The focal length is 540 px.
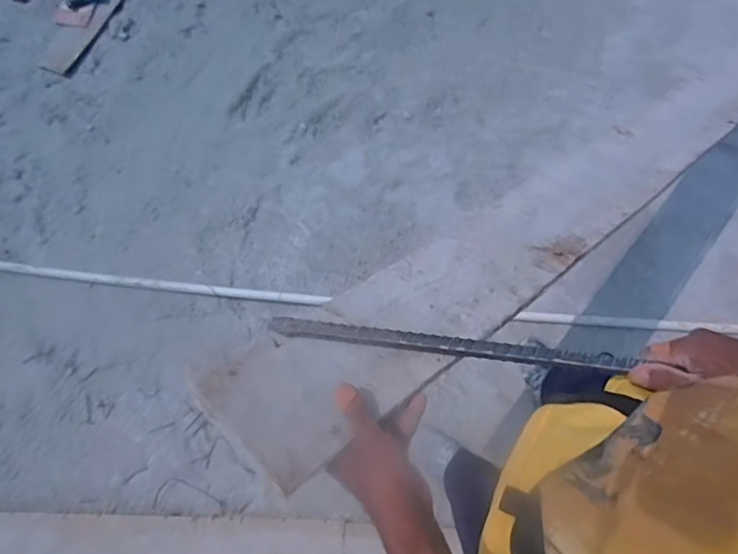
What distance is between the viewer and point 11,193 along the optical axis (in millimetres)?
1682

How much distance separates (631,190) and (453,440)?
2.603 feet

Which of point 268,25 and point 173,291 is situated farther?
point 268,25

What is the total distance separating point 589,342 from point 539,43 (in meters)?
1.036

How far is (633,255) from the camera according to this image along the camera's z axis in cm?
153.7

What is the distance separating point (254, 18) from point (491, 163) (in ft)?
3.245

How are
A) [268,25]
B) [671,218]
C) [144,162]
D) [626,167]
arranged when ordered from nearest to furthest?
[626,167]
[671,218]
[144,162]
[268,25]

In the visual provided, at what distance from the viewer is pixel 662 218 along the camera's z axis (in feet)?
5.048

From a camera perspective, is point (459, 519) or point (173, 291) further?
point (173, 291)

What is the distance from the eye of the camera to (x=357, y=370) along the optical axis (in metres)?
0.572

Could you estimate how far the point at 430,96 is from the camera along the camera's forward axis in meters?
1.742

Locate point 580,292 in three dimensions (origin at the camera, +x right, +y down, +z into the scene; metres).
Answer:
(0.608, 0.045, 1.544)

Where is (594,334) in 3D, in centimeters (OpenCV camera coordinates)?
(64.0, 16.2, 152.4)

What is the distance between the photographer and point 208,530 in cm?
128.1

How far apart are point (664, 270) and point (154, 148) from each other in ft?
5.270

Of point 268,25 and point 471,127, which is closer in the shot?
point 471,127

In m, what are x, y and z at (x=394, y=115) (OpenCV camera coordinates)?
(0.082, -0.524, 1.740)

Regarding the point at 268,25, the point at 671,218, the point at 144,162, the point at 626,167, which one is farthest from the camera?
the point at 268,25

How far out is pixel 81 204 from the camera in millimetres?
1650

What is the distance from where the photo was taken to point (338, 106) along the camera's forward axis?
5.764ft

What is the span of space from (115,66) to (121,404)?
110.7 cm

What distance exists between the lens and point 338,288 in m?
1.548

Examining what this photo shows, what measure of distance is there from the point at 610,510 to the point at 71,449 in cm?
148.6
